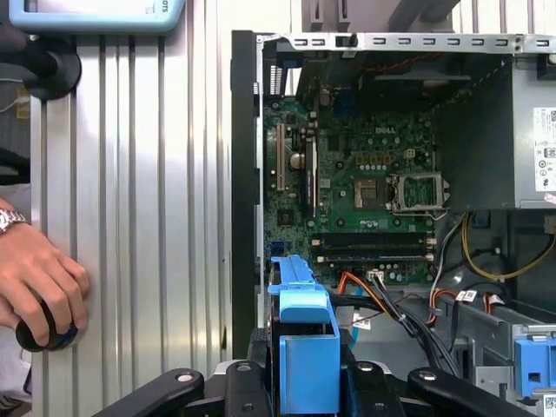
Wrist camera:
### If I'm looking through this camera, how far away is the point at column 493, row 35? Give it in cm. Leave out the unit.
30.0

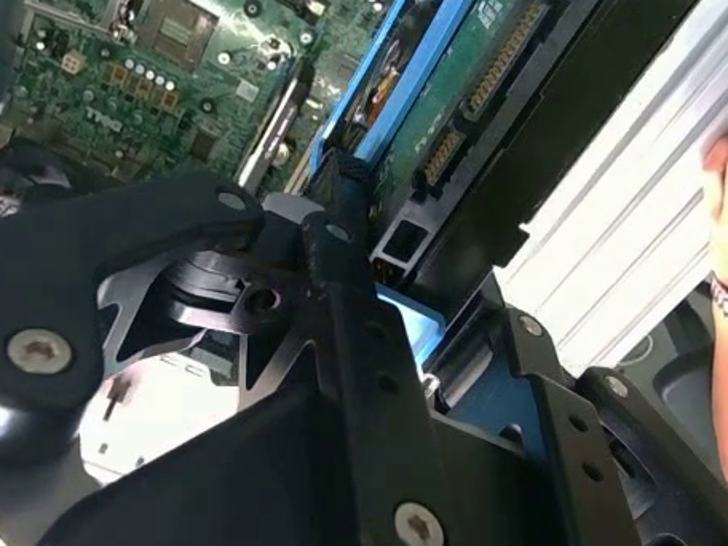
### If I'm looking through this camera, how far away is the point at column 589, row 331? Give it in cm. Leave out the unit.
56.0

